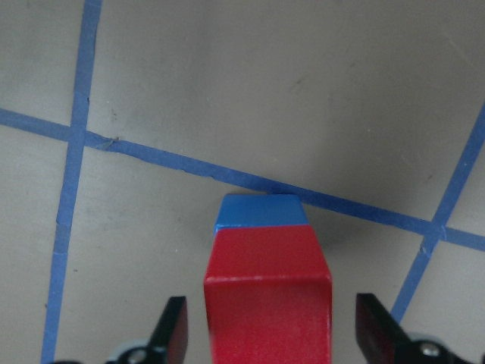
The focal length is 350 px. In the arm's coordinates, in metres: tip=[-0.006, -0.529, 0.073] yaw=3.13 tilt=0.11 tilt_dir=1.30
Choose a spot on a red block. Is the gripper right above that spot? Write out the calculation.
Red block: at (268, 280)
Going straight down, the gripper lands at: (269, 308)
Gap right in the picture ≈ -0.001 m
Gap up in the picture ≈ 0.026 m
Picture right, in the arm's axes = (cos(yaw), sin(yaw)) = (cos(3.13), sin(3.13)) = (-1.000, 0.012)
Picture up, in the arm's axes = (-sin(yaw), cos(yaw)) = (-0.012, -1.000)
Move = gap right · picture right + gap up · picture up = -0.001 · (-1.000, 0.012) + 0.026 · (-0.012, -1.000) = (0.001, -0.026) m
Goal = tip + move = (-0.006, -0.529) + (0.001, -0.026) = (-0.005, -0.555) m
Length of the move = √(0.001² + (-0.026)²) = 0.026 m
Lined up (within 0.02 m)? 0.026 ≥ 0.02, so no
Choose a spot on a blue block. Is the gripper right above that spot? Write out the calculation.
Blue block: at (241, 210)
Going straight down, the gripper lands at: (269, 308)
Gap right in the picture ≈ -0.014 m
Gap up in the picture ≈ 0.033 m
Picture right, in the arm's axes = (cos(yaw), sin(yaw)) = (cos(3.13), sin(3.13)) = (-1.000, 0.012)
Picture up, in the arm's axes = (-sin(yaw), cos(yaw)) = (-0.012, -1.000)
Move = gap right · picture right + gap up · picture up = -0.014 · (-1.000, 0.012) + 0.033 · (-0.012, -1.000) = (0.014, -0.033) m
Goal = tip + move = (-0.006, -0.529) + (0.014, -0.033) = (0.008, -0.562) m
Length of the move = √(0.014² + (-0.033)²) = 0.036 m
Lined up (within 0.02 m)? 0.036 ≥ 0.02, so no
